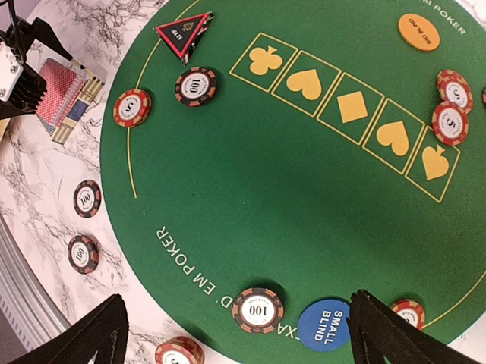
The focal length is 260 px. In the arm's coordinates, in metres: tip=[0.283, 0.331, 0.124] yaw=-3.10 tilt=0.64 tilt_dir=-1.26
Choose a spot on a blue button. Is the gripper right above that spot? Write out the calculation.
Blue button: at (324, 325)
Spot straight below the gripper: (265, 266)
Offset right in the picture: about 0.049 m
Offset up in the picture: about -0.053 m
Picture right, in the arm's axes = (cos(yaw), sin(yaw)) = (cos(-3.10), sin(-3.10)) = (-0.999, -0.042)
Picture up, in the arm's axes = (-sin(yaw), cos(yaw)) = (0.042, -0.999)
Move = offset right * picture right + offset up * picture up = 0.049 * (-0.999, -0.042) + (-0.053) * (0.042, -0.999) = (-0.051, 0.051) m
Target = tip + move = (0.283, 0.331) + (-0.051, 0.051) = (0.232, 0.382) m
Length of the move = sqrt((-0.051)^2 + 0.051^2) = 0.072 m
Lined up (within 0.02 m)? 0.072 >= 0.02, so no
